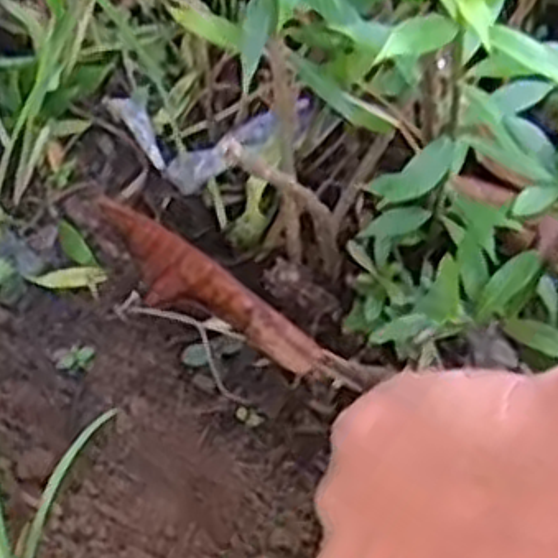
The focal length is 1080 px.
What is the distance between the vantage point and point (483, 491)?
0.25 meters

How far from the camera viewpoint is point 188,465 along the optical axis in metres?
0.57

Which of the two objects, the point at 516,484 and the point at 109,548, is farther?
the point at 109,548

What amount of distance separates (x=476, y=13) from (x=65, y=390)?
1.092 feet

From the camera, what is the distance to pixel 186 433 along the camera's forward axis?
578 millimetres

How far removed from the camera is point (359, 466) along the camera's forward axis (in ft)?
0.90

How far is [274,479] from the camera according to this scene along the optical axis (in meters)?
0.56

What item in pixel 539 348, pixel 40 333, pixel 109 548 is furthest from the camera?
pixel 40 333

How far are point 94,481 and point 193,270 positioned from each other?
4.95 inches

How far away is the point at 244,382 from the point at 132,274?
3.72 inches

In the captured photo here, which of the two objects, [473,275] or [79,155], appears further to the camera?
[79,155]

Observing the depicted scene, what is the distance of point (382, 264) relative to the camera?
1.780 ft

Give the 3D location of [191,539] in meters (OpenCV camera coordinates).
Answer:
(-0.046, 0.137, 0.565)

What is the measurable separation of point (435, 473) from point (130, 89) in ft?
1.44

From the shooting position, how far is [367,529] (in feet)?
0.89

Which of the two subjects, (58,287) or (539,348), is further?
(58,287)

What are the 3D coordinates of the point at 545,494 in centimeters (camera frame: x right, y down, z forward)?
(6.0, 4.9, 24.6)

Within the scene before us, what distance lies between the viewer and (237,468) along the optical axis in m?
0.56

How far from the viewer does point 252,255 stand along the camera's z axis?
0.61 m

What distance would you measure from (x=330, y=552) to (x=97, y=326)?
347mm

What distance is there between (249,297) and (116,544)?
0.14 meters

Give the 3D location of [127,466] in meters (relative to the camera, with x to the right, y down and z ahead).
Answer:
(-0.082, 0.102, 0.583)

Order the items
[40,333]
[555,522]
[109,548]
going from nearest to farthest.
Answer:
[555,522], [109,548], [40,333]
